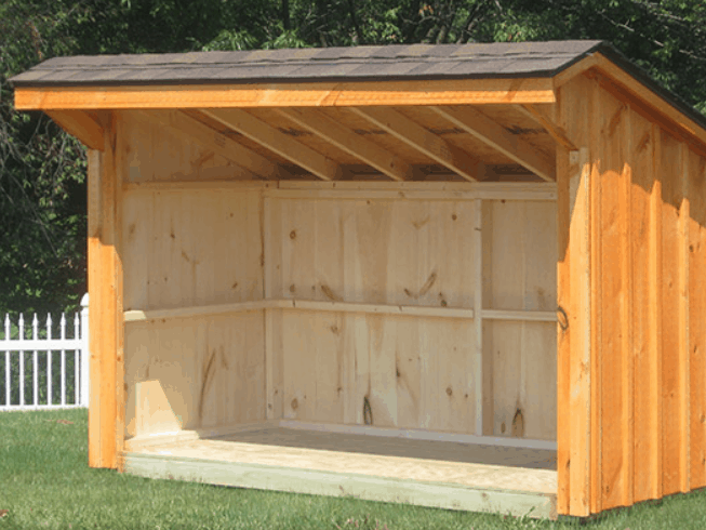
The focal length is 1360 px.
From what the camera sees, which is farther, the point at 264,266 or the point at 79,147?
the point at 79,147

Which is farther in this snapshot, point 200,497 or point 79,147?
point 79,147

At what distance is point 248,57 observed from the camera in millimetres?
8090

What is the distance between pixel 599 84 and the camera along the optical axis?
7.58 m

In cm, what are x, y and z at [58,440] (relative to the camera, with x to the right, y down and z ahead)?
(-234, 140, 1089)

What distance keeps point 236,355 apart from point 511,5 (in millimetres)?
10799

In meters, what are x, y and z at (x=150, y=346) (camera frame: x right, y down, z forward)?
(-1.44, 0.58, 9.71)

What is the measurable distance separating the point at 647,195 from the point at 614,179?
15.7 inches

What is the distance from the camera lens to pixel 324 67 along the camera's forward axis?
7.61 m

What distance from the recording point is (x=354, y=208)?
34.4 ft

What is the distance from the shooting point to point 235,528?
748 cm

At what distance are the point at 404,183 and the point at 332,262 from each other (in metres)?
0.98

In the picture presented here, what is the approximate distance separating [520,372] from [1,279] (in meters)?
11.4

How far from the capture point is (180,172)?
993cm

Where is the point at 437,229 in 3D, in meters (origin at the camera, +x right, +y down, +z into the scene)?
(0.63, -0.26, 10.12)

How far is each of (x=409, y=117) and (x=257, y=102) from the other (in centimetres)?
128

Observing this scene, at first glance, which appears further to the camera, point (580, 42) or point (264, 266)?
point (264, 266)

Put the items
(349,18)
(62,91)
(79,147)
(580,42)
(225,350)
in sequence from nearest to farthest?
1. (580,42)
2. (62,91)
3. (225,350)
4. (79,147)
5. (349,18)

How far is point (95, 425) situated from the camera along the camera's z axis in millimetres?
9344

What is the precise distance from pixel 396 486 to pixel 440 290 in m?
2.23

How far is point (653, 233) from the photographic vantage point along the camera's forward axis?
26.3 feet

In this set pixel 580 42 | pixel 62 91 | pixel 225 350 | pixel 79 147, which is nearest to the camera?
pixel 580 42

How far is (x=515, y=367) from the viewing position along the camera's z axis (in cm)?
992
